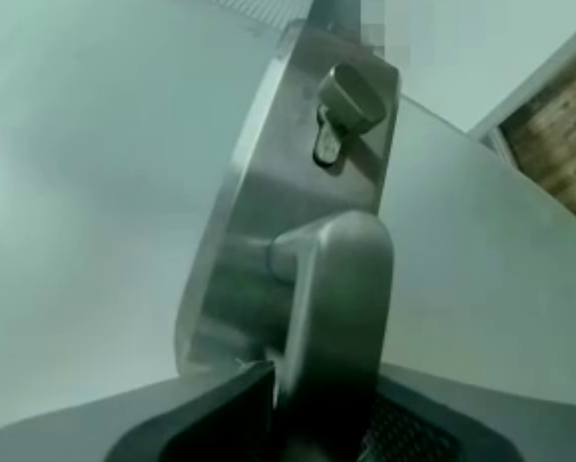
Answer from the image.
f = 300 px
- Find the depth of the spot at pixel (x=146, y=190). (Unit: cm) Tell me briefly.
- The spot at pixel (x=146, y=190) is at a depth of 36.7 centimeters.
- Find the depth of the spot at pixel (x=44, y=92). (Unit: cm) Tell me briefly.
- The spot at pixel (x=44, y=92) is at a depth of 36.6 centimeters.
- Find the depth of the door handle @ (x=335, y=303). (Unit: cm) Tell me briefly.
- The door handle @ (x=335, y=303) is at a depth of 9.1 centimeters.
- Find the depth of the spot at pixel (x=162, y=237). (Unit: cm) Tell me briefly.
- The spot at pixel (x=162, y=237) is at a depth of 35.5 centimeters.
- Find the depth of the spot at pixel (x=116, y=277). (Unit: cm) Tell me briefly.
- The spot at pixel (x=116, y=277) is at a depth of 31.0 centimeters.
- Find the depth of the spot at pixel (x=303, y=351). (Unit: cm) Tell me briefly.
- The spot at pixel (x=303, y=351) is at a depth of 9.0 centimeters.
